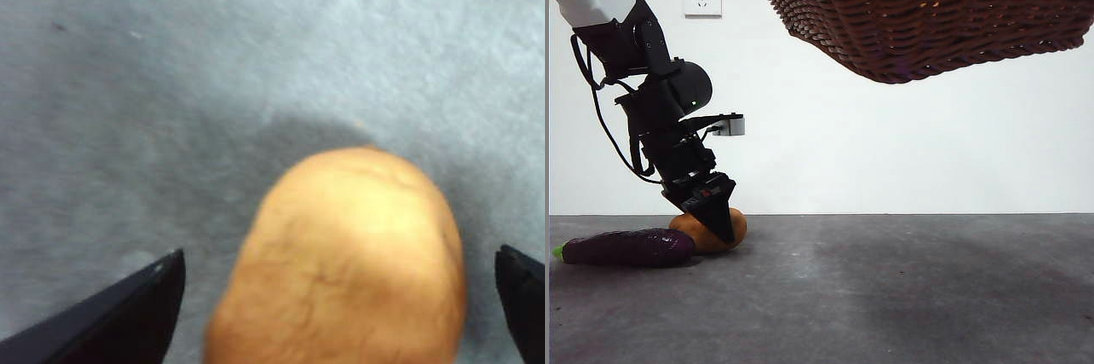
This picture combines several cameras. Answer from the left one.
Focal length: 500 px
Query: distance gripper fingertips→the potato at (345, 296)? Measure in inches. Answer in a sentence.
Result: The potato at (345, 296) is located 0.8 inches from the end effector's fingertips.
